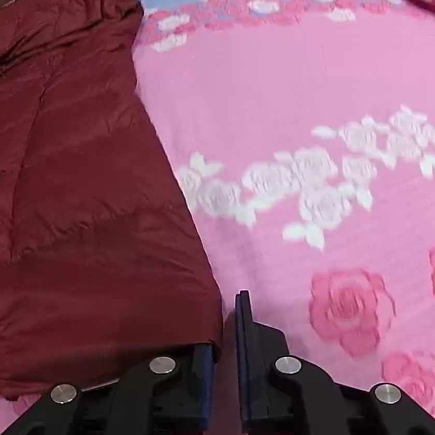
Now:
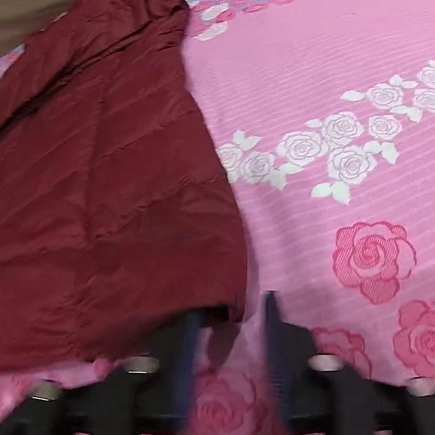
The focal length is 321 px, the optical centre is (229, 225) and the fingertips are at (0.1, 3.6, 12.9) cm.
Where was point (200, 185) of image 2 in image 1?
[159, 211]
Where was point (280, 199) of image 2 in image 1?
[247, 238]
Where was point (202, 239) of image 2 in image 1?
[165, 274]
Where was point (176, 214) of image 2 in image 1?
[130, 240]
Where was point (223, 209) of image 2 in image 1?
[188, 242]
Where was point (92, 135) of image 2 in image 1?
[26, 132]
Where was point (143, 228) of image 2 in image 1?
[86, 249]
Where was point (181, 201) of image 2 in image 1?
[137, 226]
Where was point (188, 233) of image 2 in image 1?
[146, 263]
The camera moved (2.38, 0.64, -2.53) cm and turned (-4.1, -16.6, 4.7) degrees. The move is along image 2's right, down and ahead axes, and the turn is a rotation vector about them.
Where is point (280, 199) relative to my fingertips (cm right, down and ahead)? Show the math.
Match in image 1: (247, 238)
Lens distortion: small
With the camera's turn undone = (247, 238) rotated by (4.1, 16.6, -4.7) degrees = (345, 209)
Disparity in x = 345 - 280 = 65 px
Pixels from centre = 345 - 229 = 116 px
Depth = (focal length * move right - pixels from centre * move ahead) / disparity = (321 * 2.38 - 116 * (-2.53)) / 65 = (763.98 - (-293.48)) / 65 = 1057.46 / 65 = 16.3 cm
Right of the camera = (x - centre x) * depth / focal length = (280 - 229) * 16.3 / 321 = 2.6 cm
Down from the camera = (y - centre y) * depth / focal length = (199 - 225) * 16.3 / 321 = -1.3 cm
Offset = (right, down, depth) - fingertips = (2.6, -1.3, 16.3) - (0.1, 3.6, 12.9) = (2.5, -4.9, 3.4) cm
Is that point where the fingertips would close? no
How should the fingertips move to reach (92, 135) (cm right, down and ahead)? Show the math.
Match in image 1: (26, 132)
Lens distortion: too large to triangulate
Estimated depth: about 25.0 cm
Right of the camera: about -11.8 cm
Down from the camera: about -7.7 cm
Offset = (right, down, depth) - fingertips = (-11.8, -7.7, 25.0) - (0.1, 3.6, 12.9) = (-11.9, -11.3, 12.1) cm
Is that point where the fingertips would close? no
